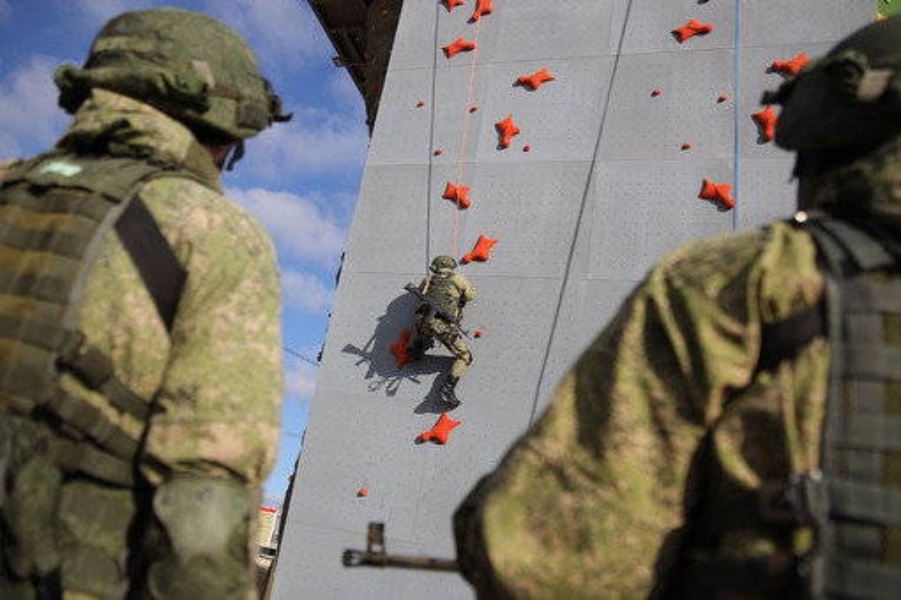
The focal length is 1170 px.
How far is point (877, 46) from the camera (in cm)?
137.8
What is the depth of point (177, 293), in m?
1.456
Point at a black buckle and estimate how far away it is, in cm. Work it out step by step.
Location: (808, 496)
Opposite edges: (802, 473), (815, 525)
Apparent size = √((815 − 802)² + (525 − 473)²) = 54 px
Actual size ≈ 5.6 cm
Distance = focal length × actual size / apparent size = 1170 × 5.6 / 54 = 121.3 cm
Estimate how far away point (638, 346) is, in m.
1.321
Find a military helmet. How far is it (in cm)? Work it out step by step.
Location: (177, 71)
Opposite edges: (57, 69), (290, 115)
Apparent size = √((290 − 57)² + (115 − 69)²) = 237 px
Actual size ≈ 31.6 cm
Distance = focal length × actual size / apparent size = 1170 × 31.6 / 237 = 156.0 cm
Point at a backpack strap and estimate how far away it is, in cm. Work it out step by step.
Location: (152, 258)
Opposite edges: (129, 202), (170, 330)
Apparent size = √((170 − 129)² + (330 − 202)²) = 134 px
Actual size ≈ 16.7 cm
Distance = focal length × actual size / apparent size = 1170 × 16.7 / 134 = 145.8 cm
